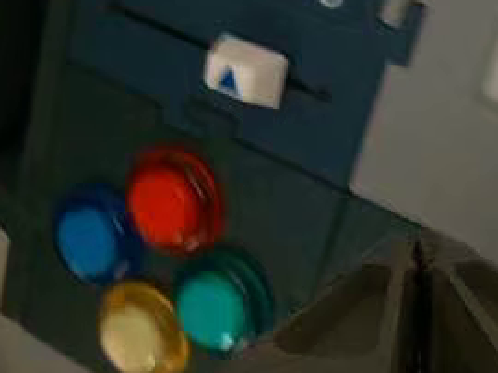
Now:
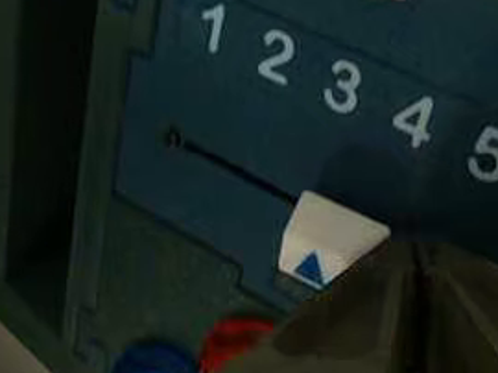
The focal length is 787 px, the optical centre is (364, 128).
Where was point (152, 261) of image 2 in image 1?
[93, 112]
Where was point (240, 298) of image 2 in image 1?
[161, 132]
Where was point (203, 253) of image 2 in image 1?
[133, 99]
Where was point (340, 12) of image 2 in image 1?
out of view
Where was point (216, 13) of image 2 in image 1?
out of view
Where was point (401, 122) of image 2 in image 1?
out of view
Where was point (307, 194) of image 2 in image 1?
[208, 31]
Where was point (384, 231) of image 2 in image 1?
[261, 50]
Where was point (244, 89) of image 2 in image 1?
out of view
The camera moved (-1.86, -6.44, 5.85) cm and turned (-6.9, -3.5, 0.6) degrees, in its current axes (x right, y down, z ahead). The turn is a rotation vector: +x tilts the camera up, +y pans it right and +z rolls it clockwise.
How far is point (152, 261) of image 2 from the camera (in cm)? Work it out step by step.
Match in image 1: (93, 112)
Lens distortion: small
Without the rotation = (93, 112) rotated by (6.9, 3.5, -0.6) degrees = (143, 20)
Shift in y = 20 - 261 = -241 px
Pixels from centre = 20 - 128 = -108 px
Depth = (focal length * move down - pixels from centre * move ahead) / shift = (787 * (-6.44) - (-108) * 5.85) / (-241) = (-5068.28 - (-631.8)) / (-241) = -4436.48 / (-241) = 18.4 cm
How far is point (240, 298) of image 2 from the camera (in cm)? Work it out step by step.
Match in image 1: (161, 132)
Lens distortion: small
Without the rotation = (161, 132) rotated by (6.9, 3.5, -0.6) degrees = (210, 39)
Shift in y = 39 - 298 = -259 px
Pixels from centre = 39 - 128 = -89 px
Depth = (focal length * move down - pixels from centre * move ahead) / shift = (787 * (-6.44) - (-89) * 5.85) / (-259) = (-5068.28 - (-520.65)) / (-259) = -4547.63 / (-259) = 17.6 cm
